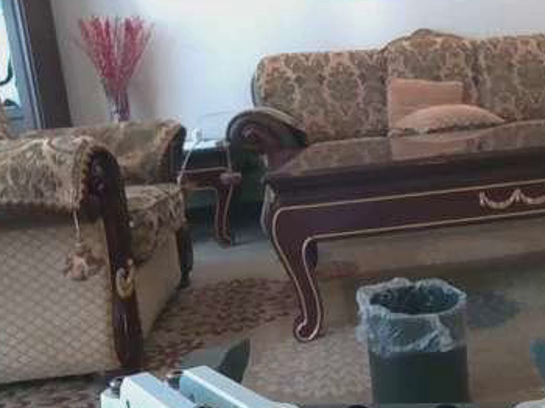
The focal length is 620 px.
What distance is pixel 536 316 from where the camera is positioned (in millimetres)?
1756

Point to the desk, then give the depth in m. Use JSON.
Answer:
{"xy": [542, 178], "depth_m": 1.719}

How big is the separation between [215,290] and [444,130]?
1323 mm

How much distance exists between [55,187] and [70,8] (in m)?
2.680

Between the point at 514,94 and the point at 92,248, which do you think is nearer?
the point at 92,248

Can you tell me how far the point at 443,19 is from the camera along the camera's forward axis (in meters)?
3.699

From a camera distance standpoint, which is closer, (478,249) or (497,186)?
(497,186)

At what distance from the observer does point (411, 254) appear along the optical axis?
8.498 ft

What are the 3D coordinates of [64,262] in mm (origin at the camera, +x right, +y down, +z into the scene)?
(-517, 148, 1627)

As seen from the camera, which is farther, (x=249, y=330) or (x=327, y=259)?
(x=327, y=259)

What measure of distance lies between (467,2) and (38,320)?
10.195 feet

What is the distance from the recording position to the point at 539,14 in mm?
3652

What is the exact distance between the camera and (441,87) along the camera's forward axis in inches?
134.31

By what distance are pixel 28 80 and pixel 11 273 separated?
6.907ft

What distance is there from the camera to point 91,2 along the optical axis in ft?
12.468

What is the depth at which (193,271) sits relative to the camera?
9.137 ft

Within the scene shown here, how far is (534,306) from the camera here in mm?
1837

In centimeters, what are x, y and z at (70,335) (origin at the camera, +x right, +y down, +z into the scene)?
(-51.6, 34.2, 166.7)
